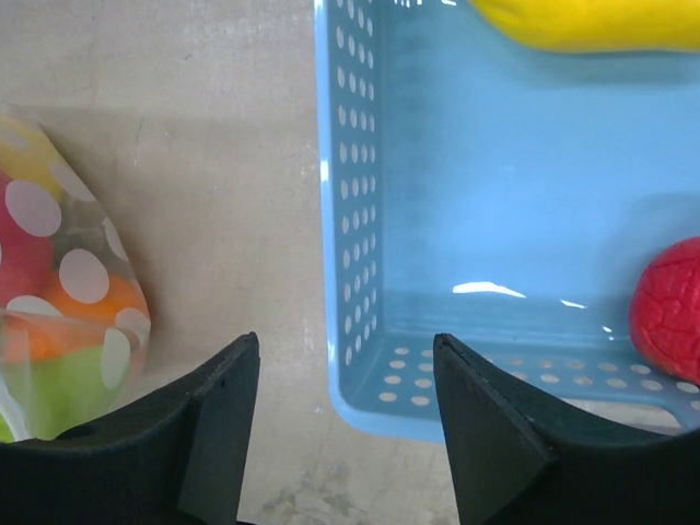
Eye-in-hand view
(1) Point (684, 398) closer than 10 cm to the lens?
Solution: No.
(2) Point (546, 203) closer than 11 cm to the lens?
Solution: No.
(3) Point (377, 294) closer than 50 cm to the lens?
Solution: Yes.
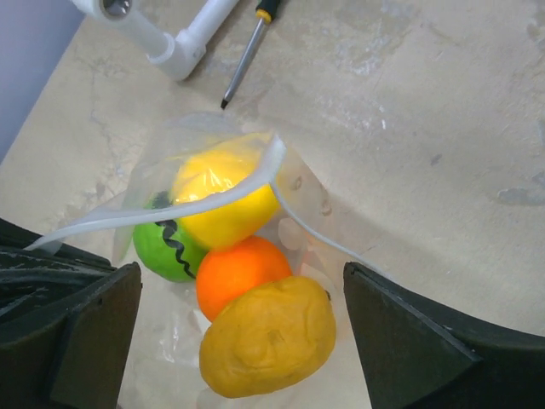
(4) Point (103, 367) closer than 7 cm to the lens?
Solution: No.
(5) Point (507, 31) closer than 15 cm to the lens?
Solution: No.
(6) Point (203, 38) closer than 16 cm to the lens?
Solution: No.
